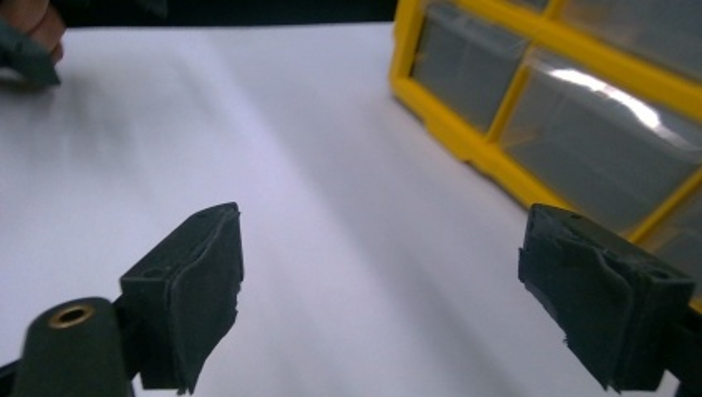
<question>How far is pixel [679, 219] from where the picture was taken? No need to be exact. Write numbers in words.</question>
<answer>Eight inches.</answer>
<question>Measure how far pixel [679, 219] and pixel [199, 141] are from each other. No need to be exact. Write numbers in words.</question>
<answer>Twelve inches.</answer>
<question>Checking: how far is pixel [429, 134] from my camera right now? No need to be exact. Write numbers in words.</question>
<answer>Thirteen inches.</answer>
<question>which is nearer, pixel [139, 141] or pixel [391, 91]</question>
<answer>Pixel [139, 141].</answer>
<question>How much more remote from the camera is pixel [254, 88] than pixel [633, 253]? No need to be exact. Write numbers in words.</question>
<answer>Eleven inches.</answer>
<question>Can you tell how far pixel [199, 141] is from the camera? No need to be exact. Write numbers in words.</question>
<answer>Eleven inches.</answer>
<question>need distance pixel [429, 134] to pixel [254, 88]
No need to be exact. Write numbers in words.</question>
<answer>Seven inches.</answer>
